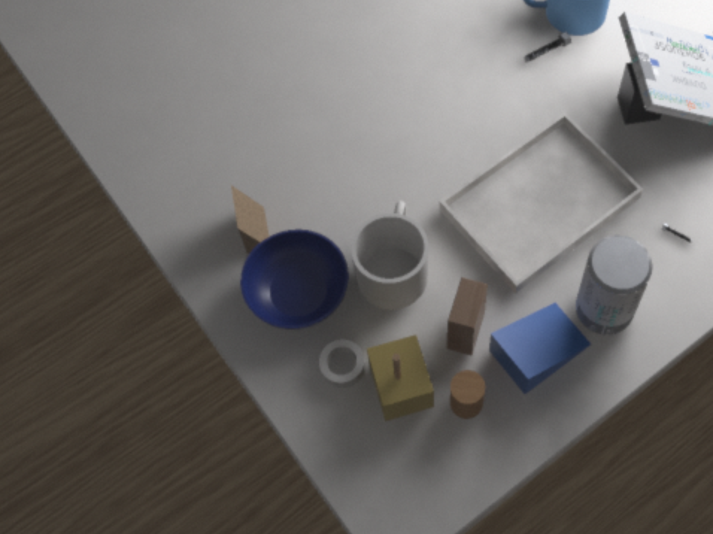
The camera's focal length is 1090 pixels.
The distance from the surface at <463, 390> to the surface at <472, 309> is 8 cm.
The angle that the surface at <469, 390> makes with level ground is 0°.
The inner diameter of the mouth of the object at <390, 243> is 7 cm.
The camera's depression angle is 65°.
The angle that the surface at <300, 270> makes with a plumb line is 87°.
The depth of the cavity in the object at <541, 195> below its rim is 2 cm.
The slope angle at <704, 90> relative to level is 31°.
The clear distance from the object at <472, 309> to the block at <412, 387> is 3 cm.
